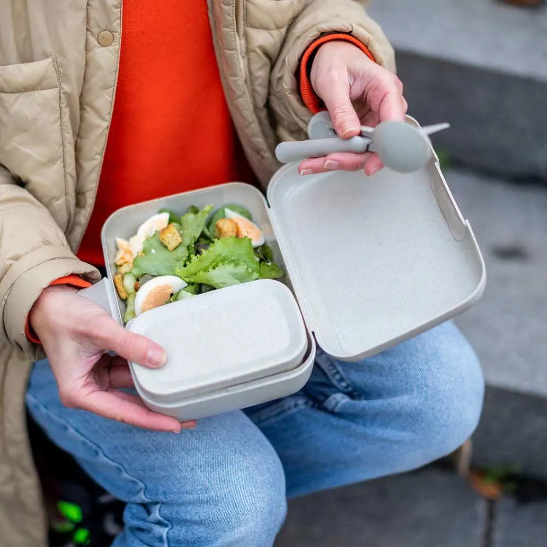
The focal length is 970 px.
Input: Would a 20 centimeters slot accommodate the orange ribbed cuff at pixel <305, 63> widthwise?
Output: Yes.
Input: I need the length of the salad at pixel <189, 256>. (in cm) Just the number.
Output: 14.8
Input: How long is the sliced boiled egg at pixel <157, 292> at its longest point (cm)? Just the number.
Output: 4.9
Input: What depth does the camera see the sliced boiled egg at pixel <157, 292> at (cm)? Just the number.
Output: 89.4
Input: How far apart are the lunchbox base at pixel <239, 394> and the orange ribbed cuff at pixel <305, 63> in real space, point to point (cm)? Just the number.
Output: 33.0
Input: wondering how long the lunchbox at pixel <321, 295> is
(in cm) Just the number.
Output: 33.8
Input: Depth reading at the salad at pixel <189, 256> (cm)? Just the number.
Output: 93.8
